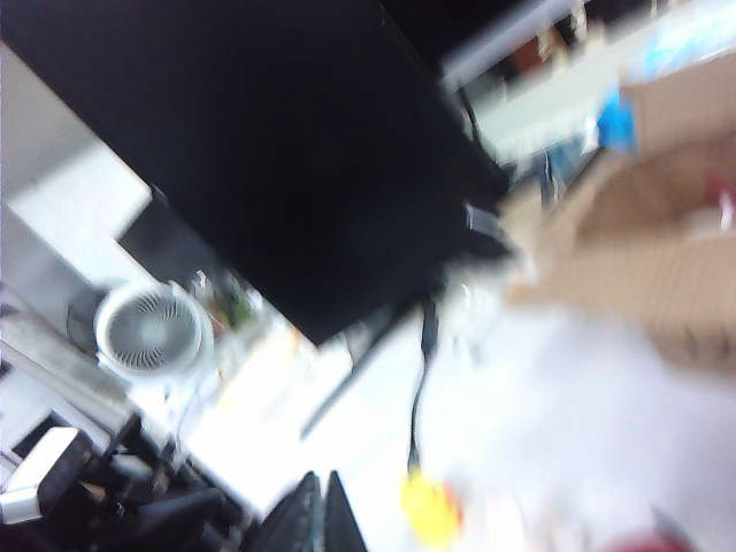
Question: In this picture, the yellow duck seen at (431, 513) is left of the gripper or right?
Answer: right

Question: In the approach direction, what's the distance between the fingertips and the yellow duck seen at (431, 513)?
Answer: 17.3 cm

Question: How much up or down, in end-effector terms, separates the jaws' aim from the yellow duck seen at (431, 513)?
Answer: down by 26.5 cm

